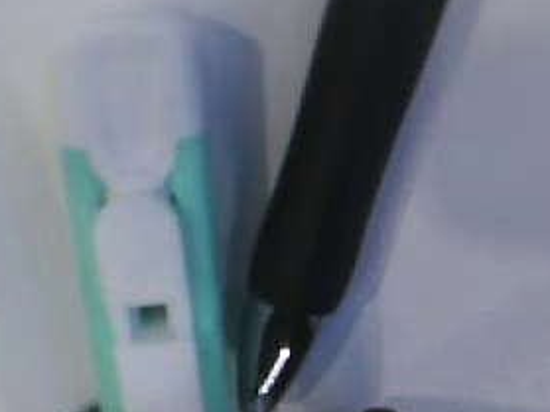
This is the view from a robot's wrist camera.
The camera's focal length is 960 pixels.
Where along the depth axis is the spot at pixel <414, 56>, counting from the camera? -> 10 centimetres
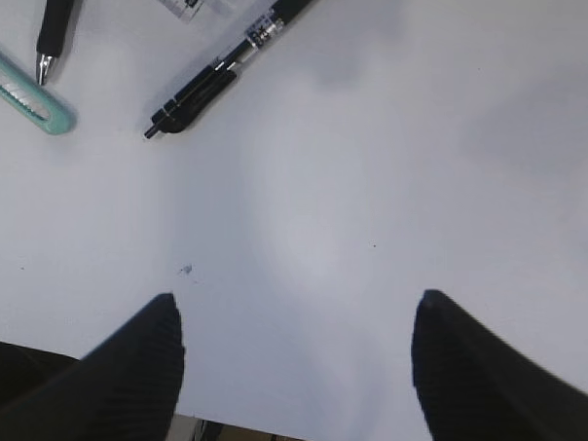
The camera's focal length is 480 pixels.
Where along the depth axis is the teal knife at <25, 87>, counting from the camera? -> 25 centimetres
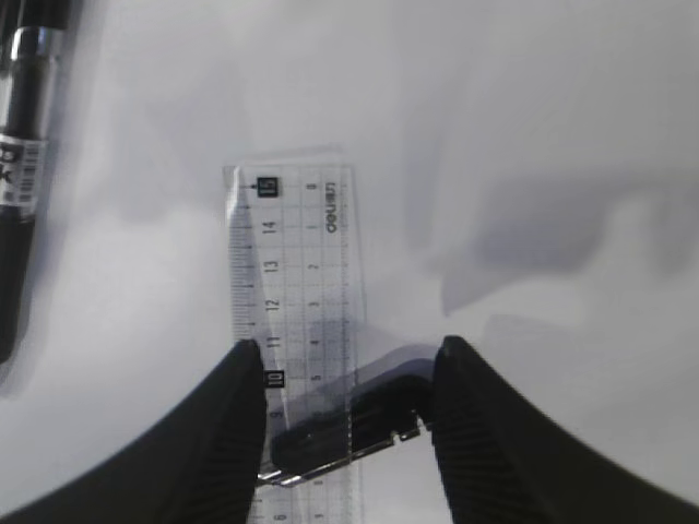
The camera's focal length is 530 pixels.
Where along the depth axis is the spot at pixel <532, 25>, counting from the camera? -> 13 centimetres
